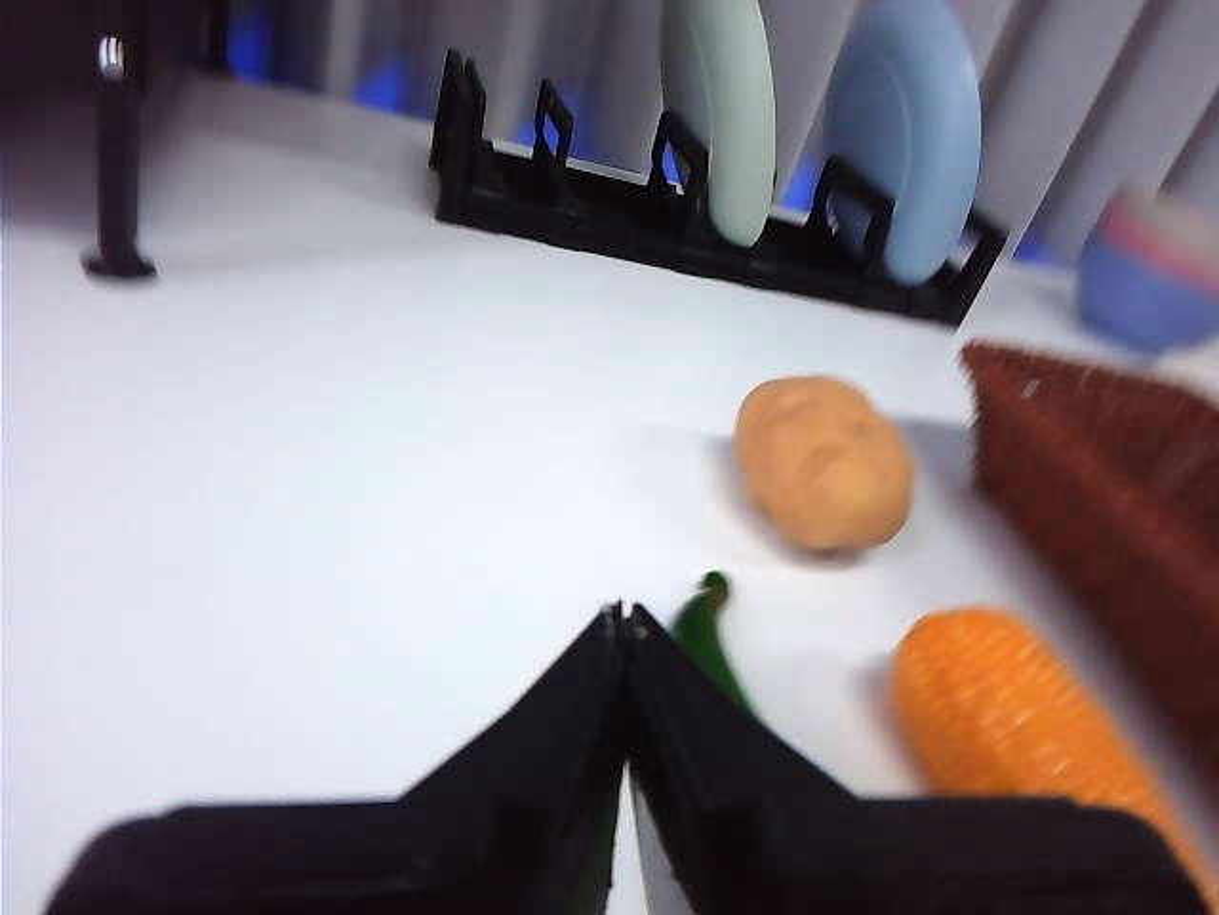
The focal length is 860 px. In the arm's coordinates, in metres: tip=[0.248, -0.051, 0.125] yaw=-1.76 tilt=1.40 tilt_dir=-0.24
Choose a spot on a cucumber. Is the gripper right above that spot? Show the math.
Cucumber: pixel (709, 639)
Going straight down, the gripper lands: below the picture
Gap right in the picture: about 0.060 m
Gap up in the picture: about 0.111 m
Picture right, in the arm's axes = (cos(yaw), sin(yaw)) = (cos(-1.76), sin(-1.76)) = (-0.188, -0.982)
Picture up, in the arm's axes = (-sin(yaw), cos(yaw)) = (0.982, -0.188)
Move = gap right * picture right + gap up * picture up = 0.060 * (-0.188, -0.982) + 0.111 * (0.982, -0.188) = (0.098, -0.080) m
Target = tip + move = (0.248, -0.051) + (0.098, -0.080) = (0.346, -0.131) m
Length of the move = sqrt(0.098^2 + (-0.080)^2) = 0.127 m
Lined up (within 0.02 m)? 0.127 >= 0.02, so no
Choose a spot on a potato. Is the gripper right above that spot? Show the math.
Potato: pixel (823, 464)
Going straight down, the gripper lands: below the picture
Gap right in the picture: about 0.095 m
Gap up in the picture: about 0.176 m
Picture right, in the arm's axes = (cos(yaw), sin(yaw)) = (cos(-1.76), sin(-1.76)) = (-0.188, -0.982)
Picture up, in the arm's axes = (-sin(yaw), cos(yaw)) = (0.982, -0.188)
Move = gap right * picture right + gap up * picture up = 0.095 * (-0.188, -0.982) + 0.176 * (0.982, -0.188) = (0.155, -0.126) m
Target = tip + move = (0.248, -0.051) + (0.155, -0.126) = (0.403, -0.177) m
Length of the move = sqrt(0.155^2 + (-0.126)^2) = 0.200 m
Lined up (within 0.02 m)? 0.200 >= 0.02, so no
